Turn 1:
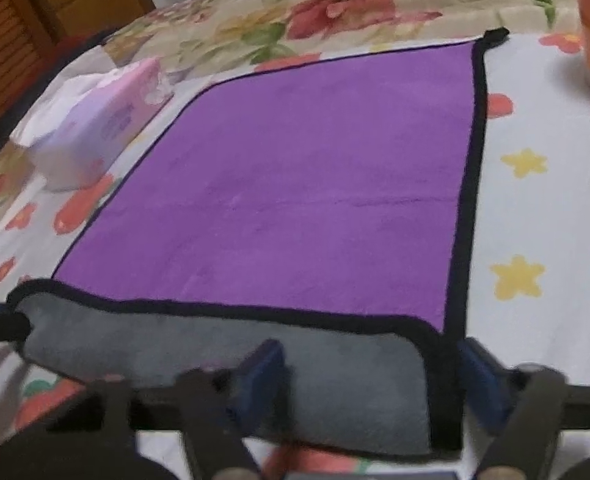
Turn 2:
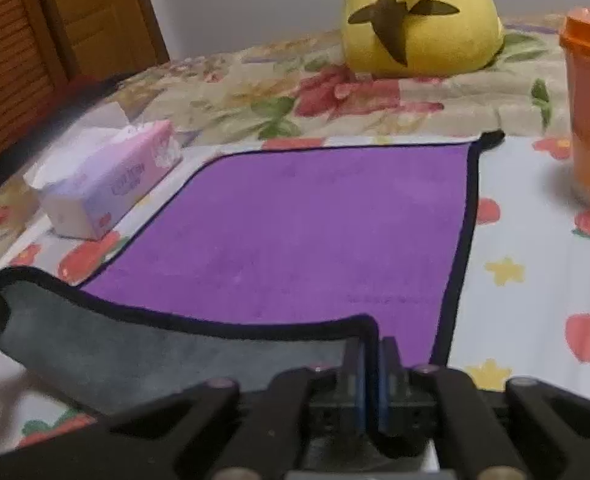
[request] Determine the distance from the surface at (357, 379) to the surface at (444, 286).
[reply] 0.168 m
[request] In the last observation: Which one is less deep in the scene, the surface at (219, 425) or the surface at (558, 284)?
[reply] the surface at (219, 425)
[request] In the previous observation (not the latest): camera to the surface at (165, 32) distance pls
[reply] 0.789 m
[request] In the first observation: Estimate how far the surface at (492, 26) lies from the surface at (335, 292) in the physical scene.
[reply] 0.347 m
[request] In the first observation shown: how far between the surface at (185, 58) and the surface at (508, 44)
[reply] 0.502 m
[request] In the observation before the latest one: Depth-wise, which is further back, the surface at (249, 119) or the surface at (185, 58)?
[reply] the surface at (185, 58)
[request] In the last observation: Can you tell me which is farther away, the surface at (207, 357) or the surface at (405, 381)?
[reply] the surface at (207, 357)
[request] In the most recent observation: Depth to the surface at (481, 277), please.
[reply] 0.254 m
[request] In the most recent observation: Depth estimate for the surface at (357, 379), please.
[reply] 0.102 m
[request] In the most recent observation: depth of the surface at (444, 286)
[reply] 0.253 m
